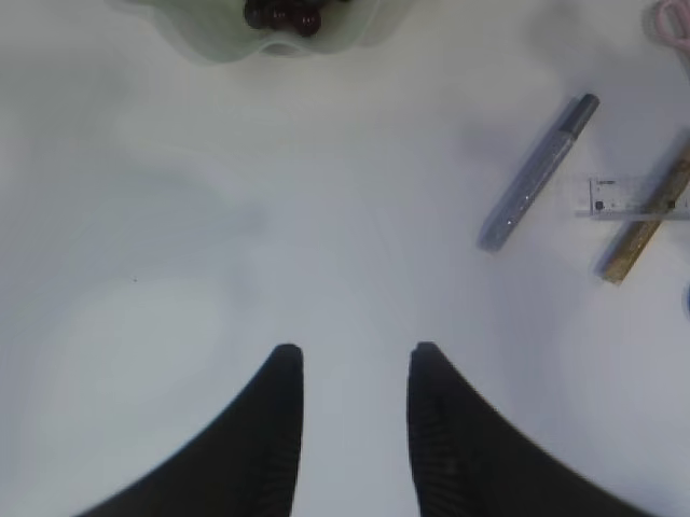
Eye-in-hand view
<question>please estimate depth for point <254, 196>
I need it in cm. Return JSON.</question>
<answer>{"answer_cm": 35.6}</answer>
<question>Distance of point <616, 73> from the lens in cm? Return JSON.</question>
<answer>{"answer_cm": 38.2}</answer>
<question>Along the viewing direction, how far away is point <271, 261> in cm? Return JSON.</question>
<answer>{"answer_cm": 35.2}</answer>
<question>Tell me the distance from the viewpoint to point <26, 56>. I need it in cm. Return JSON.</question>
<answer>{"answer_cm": 35.9}</answer>
